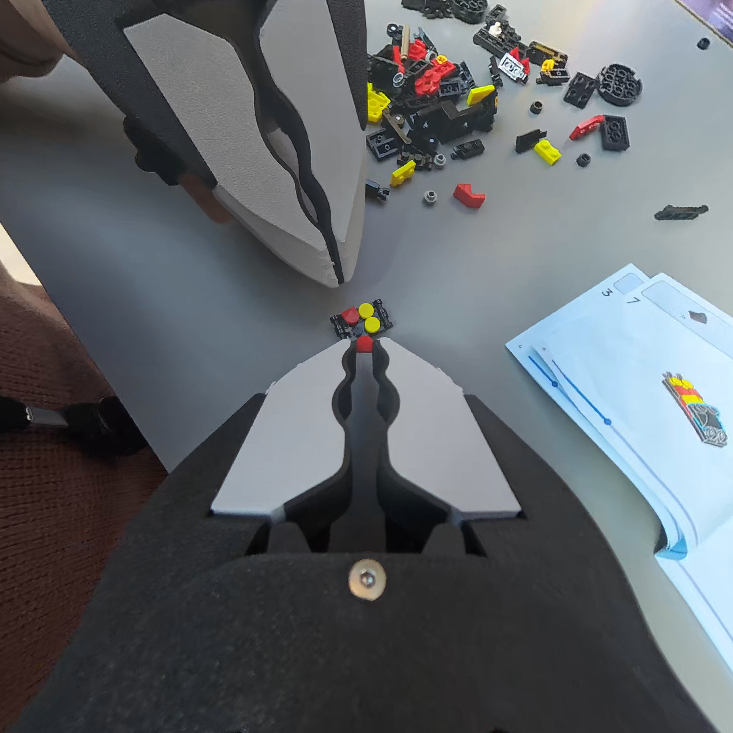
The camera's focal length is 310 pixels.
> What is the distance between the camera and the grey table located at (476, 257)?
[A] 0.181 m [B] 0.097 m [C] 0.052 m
[A] 0.181 m
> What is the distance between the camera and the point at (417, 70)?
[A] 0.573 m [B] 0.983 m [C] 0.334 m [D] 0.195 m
[D] 0.195 m
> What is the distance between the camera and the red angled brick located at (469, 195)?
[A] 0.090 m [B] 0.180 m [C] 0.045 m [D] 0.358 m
[B] 0.180 m
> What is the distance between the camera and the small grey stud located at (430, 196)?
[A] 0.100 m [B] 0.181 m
[B] 0.181 m
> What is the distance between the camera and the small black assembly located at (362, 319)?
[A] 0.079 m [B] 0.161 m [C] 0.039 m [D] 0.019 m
[B] 0.161 m
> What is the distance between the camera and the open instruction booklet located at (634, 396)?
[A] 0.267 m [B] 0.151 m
[B] 0.151 m
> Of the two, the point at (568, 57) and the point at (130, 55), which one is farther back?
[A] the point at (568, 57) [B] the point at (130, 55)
[A] the point at (568, 57)
